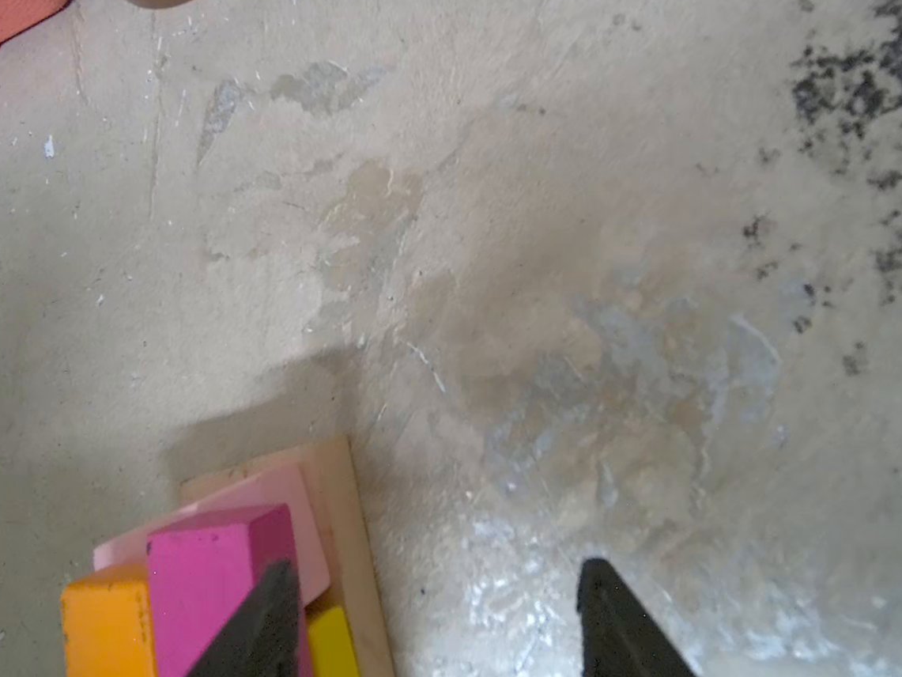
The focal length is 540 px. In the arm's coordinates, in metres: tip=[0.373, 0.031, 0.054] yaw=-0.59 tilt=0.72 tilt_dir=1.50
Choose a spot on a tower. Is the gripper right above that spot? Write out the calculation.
Tower: pixel (204, 580)
Spot straight below the gripper: (495, 528)
Gap right in the picture ≈ -0.049 m
Gap up in the picture ≈ -0.003 m
Picture right, in the arm's axes = (cos(yaw), sin(yaw)) = (cos(-0.59), sin(-0.59)) = (0.831, -0.556)
Picture up, in the arm's axes = (-sin(yaw), cos(yaw)) = (0.556, 0.831)
Move = gap right × picture right + gap up × picture up = -0.049 × (0.831, -0.556) + (-0.003) × (0.556, 0.831) = (-0.042, 0.025) m
Goal = tip + move = (0.373, 0.031) + (-0.042, 0.025) = (0.331, 0.056) m
Length of the move = √((-0.042)² + 0.025²) = 0.049 m
Lined up (within 0.02 m)? 0.049 ≥ 0.02, so no
